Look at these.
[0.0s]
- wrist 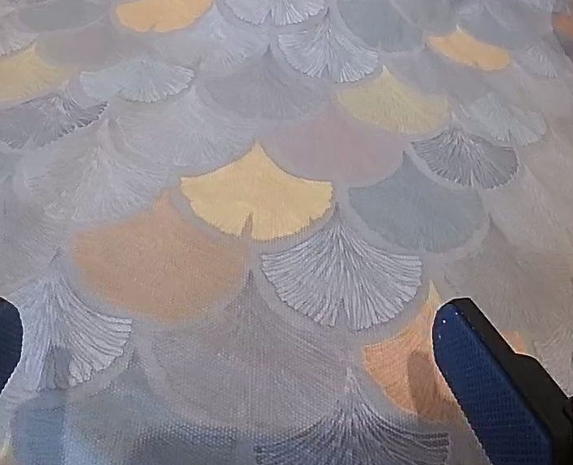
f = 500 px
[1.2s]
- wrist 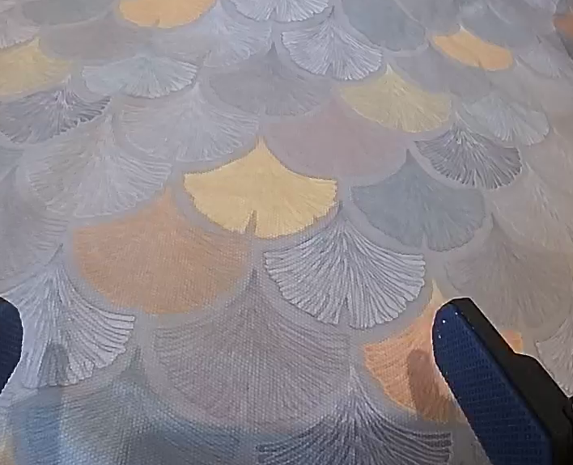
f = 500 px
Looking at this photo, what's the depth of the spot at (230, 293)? about 6.2 inches
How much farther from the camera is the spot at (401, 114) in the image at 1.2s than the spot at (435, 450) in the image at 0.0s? 3.7 inches
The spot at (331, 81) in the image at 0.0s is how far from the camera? about 9.3 inches
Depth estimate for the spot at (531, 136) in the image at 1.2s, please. about 9.2 inches
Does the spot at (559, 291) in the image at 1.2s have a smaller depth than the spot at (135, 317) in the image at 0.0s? no
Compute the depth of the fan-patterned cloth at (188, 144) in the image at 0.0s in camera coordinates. about 7.8 inches
